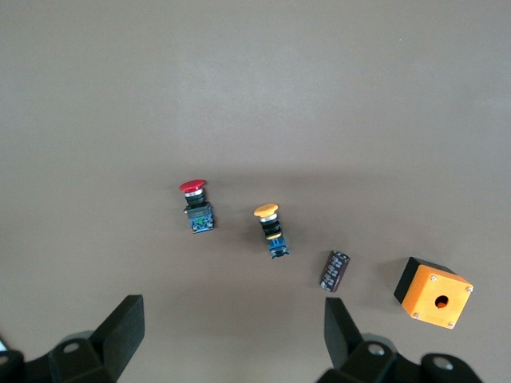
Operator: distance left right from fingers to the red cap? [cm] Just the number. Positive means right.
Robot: -9
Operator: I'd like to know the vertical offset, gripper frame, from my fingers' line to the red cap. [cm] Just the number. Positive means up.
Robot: 3
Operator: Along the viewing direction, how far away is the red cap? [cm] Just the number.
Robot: 47
